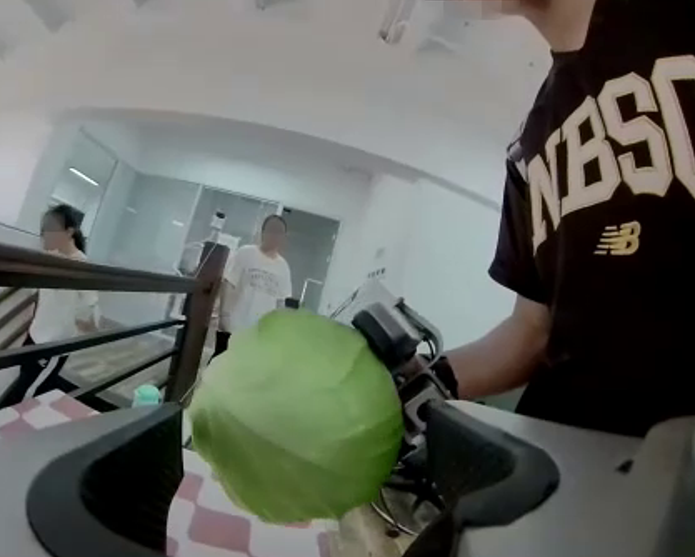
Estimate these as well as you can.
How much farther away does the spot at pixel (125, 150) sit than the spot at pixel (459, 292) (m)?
Around 0.67 m.
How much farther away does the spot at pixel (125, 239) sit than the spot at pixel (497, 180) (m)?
Around 1.08 m.
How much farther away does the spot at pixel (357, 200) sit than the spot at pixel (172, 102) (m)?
Around 2.08 m.
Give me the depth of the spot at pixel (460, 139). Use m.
Around 1.87 m.
